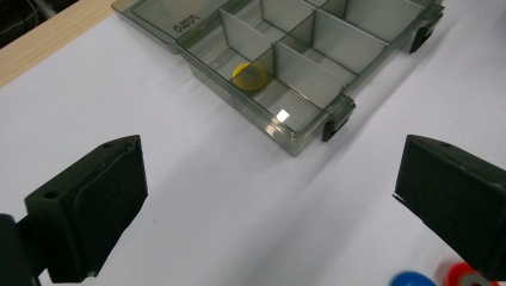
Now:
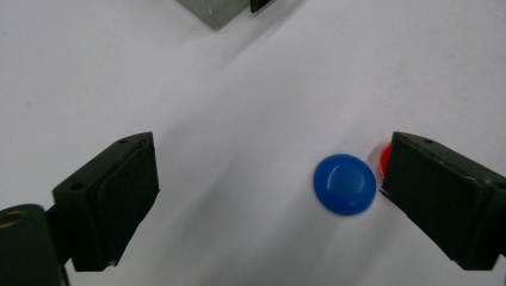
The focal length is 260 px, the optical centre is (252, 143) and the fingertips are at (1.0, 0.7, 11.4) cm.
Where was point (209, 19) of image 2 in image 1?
[290, 150]
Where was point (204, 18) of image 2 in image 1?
[284, 146]
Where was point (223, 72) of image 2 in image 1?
[303, 193]
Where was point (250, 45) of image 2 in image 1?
[322, 169]
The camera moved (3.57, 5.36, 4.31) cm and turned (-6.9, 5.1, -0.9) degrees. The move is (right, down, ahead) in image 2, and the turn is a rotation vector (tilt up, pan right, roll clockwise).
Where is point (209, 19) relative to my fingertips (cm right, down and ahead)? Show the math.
In image 1: (290, 150)
Lens distortion: small
Corrected for the turn = (290, 150) rotated by (6.9, -5.1, 0.9) degrees = (267, 119)
Parallax in y = 119 − 19 = 100 px
Pixels from centre = 119 − 143 = -24 px
Depth = (focal length × move down − pixels from centre × move ahead) / parallax = (260 × 5.36 − (-24) × 4.31) / 100 = (1393.6 − (-103.44)) / 100 = 1497.04 / 100 = 15.0 cm
Right of the camera = (x − centre x) × depth / focal length = (209 − 252) × 15.0 / 260 = -2.5 cm
Down from the camera = (y − centre y) × depth / focal length = (19 − 143) × 15.0 / 260 = -7.2 cm
Offset = (right, down, depth) − fingertips = (-2.5, -7.2, 15.0) − (1.0, 0.7, 11.4) = (-3.5, -7.9, 3.6) cm
Between the fingers? no
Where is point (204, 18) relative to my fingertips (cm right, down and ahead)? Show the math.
In image 1: (284, 146)
Lens distortion: small
Corrected for the turn = (284, 146) rotated by (6.9, -5.1, 0.9) degrees = (261, 115)
Parallax in y = 115 − 18 = 97 px
Pixels from centre = 115 − 143 = -28 px
Depth = (focal length × move down − pixels from centre × move ahead) / parallax = (260 × 5.36 − (-28) × 4.31) / 97 = (1393.6 − (-120.68)) / 97 = 1514.28 / 97 = 15.6 cm
Right of the camera = (x − centre x) × depth / focal length = (204 − 252) × 15.6 / 260 = -2.9 cm
Down from the camera = (y − centre y) × depth / focal length = (18 − 143) × 15.6 / 260 = -7.5 cm
Offset = (right, down, depth) − fingertips = (-2.9, -7.5, 15.6) − (1.0, 0.7, 11.4) = (-3.9, -8.2, 4.2) cm
Between the fingers? no
